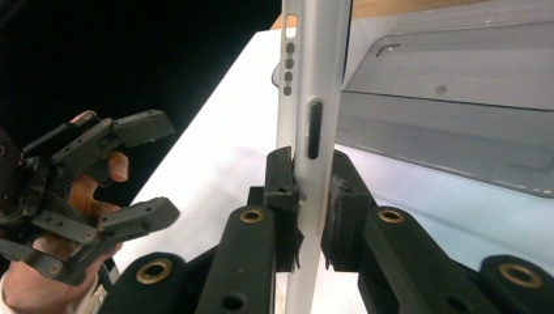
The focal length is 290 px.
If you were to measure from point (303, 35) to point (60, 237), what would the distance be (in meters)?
0.198

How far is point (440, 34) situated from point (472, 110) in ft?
0.375

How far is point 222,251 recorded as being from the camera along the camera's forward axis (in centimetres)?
6.0

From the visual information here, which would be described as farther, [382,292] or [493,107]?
[493,107]

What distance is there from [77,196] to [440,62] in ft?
1.192

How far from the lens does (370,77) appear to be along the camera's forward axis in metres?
0.339

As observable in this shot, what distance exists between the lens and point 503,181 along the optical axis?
0.665ft

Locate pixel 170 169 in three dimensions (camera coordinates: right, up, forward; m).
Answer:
(-0.190, -0.023, 0.509)

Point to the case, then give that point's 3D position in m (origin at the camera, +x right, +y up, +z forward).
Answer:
(314, 79), at (0.009, 0.019, 0.068)

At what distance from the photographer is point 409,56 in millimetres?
320

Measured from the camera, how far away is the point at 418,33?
331 mm

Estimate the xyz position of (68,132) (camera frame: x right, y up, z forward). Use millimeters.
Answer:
(-159, 18, 216)

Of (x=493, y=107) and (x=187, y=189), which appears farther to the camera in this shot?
(x=187, y=189)

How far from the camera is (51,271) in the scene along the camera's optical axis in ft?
0.541

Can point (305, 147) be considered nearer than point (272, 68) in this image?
Yes

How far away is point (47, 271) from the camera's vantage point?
164 millimetres

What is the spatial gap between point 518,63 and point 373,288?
0.918ft

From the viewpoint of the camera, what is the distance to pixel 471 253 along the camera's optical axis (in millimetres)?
195
